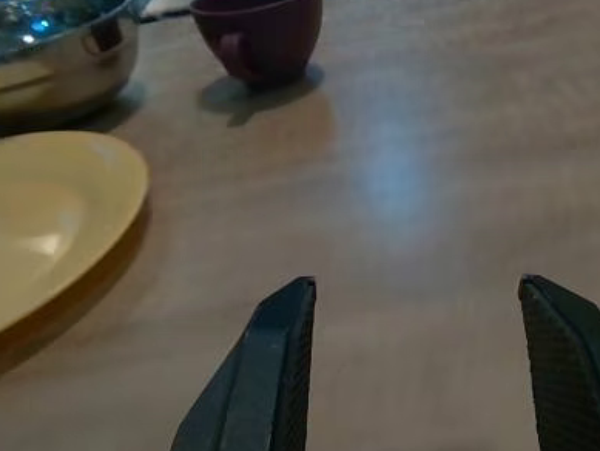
| 3D distance between the spot at (62, 329) and the spot at (576, 243) | 21.1 cm |
| direct distance the spot at (318, 238)–the spot at (449, 13) | 34.1 cm |
| depth of the spot at (221, 267) | 27.9 cm |
